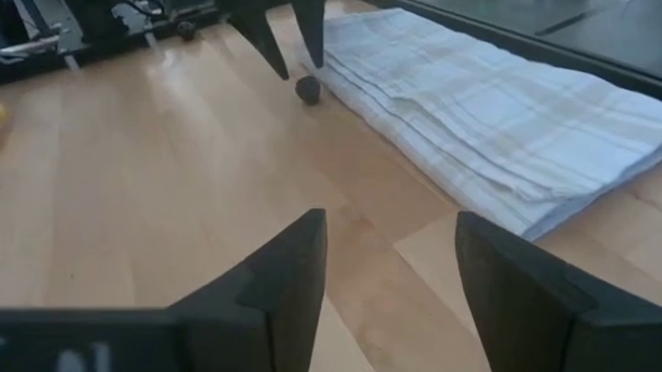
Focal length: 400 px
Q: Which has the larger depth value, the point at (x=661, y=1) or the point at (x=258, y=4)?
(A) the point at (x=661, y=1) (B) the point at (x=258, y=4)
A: A
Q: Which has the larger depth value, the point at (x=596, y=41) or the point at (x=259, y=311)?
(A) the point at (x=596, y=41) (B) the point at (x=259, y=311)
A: A
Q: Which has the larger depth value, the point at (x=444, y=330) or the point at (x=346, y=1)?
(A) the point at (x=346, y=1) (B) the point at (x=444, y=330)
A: A
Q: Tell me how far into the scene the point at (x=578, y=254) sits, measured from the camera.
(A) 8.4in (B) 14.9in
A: A
